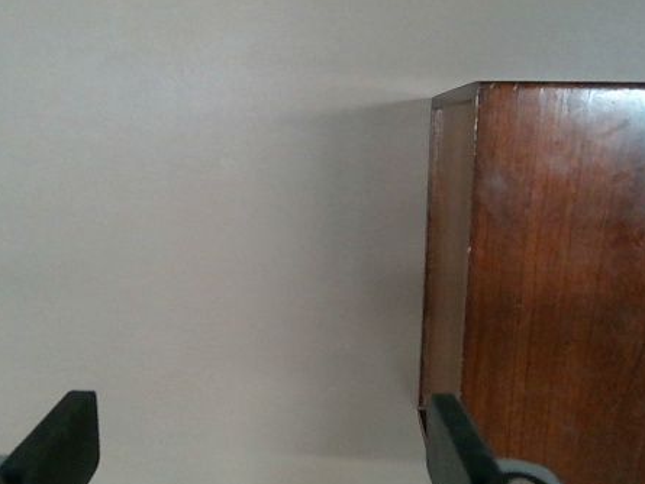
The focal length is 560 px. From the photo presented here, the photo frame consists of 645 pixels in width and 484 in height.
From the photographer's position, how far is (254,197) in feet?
1.984

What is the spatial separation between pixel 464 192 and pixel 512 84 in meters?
0.081

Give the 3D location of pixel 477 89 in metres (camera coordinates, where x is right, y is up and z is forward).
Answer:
(0.103, 0.102, 0.372)

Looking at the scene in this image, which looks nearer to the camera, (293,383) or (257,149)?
(257,149)

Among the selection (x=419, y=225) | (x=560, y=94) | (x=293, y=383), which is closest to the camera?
(x=560, y=94)

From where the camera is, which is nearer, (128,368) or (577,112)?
(577,112)

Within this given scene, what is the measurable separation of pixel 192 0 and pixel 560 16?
37.4cm

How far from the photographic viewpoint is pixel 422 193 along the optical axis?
59.4cm

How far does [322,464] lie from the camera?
0.661 m

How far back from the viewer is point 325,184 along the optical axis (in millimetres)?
598

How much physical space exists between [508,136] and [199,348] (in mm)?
421

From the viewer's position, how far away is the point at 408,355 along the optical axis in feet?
2.069

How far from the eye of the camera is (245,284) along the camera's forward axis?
2.047ft

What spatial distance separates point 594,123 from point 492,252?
107 mm

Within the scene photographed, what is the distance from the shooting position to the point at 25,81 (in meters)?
0.592

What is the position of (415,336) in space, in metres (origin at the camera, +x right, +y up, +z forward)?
(0.101, -0.103, 0.626)

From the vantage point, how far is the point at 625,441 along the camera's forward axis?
411mm

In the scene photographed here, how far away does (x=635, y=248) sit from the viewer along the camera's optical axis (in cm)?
38.5

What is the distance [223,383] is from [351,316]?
0.547 ft

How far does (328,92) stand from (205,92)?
0.430ft

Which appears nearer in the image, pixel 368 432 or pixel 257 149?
pixel 257 149

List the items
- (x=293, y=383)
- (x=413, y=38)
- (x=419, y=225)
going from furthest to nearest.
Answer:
(x=293, y=383) > (x=419, y=225) > (x=413, y=38)

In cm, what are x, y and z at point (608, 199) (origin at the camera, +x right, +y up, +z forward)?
(19.0, 2.9, 37.9)
